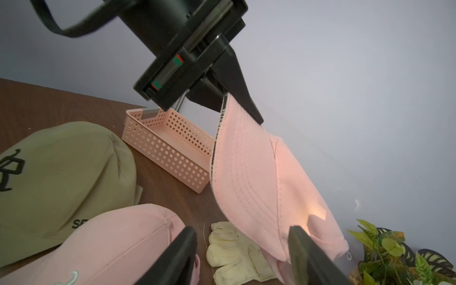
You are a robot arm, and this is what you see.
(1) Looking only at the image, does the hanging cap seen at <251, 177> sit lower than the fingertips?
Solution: No.
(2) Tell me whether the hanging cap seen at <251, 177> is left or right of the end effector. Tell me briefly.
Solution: Looks like right.
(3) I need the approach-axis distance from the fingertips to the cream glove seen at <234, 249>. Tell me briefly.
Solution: Approximately 18.1cm.
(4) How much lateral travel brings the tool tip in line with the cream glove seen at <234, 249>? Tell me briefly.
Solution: 0.4cm left, approximately.
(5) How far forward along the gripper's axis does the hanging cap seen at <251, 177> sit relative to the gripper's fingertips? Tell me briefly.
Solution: 5.0cm from the fingertips.
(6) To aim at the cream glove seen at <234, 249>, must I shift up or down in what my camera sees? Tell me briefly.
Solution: Move the hand down.
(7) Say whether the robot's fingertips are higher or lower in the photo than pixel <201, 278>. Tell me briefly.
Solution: The robot's fingertips are higher in the photo.
